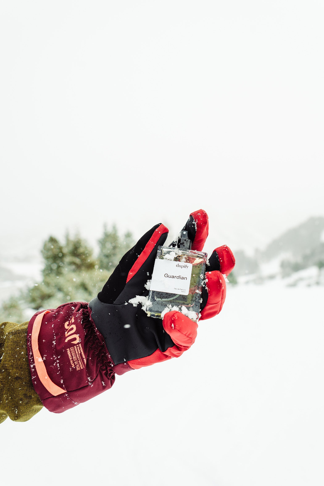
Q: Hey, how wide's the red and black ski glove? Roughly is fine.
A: 128mm
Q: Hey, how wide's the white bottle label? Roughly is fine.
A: 44mm
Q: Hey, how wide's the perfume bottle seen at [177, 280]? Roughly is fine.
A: 59mm
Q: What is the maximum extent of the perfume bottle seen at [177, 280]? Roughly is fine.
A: 104mm
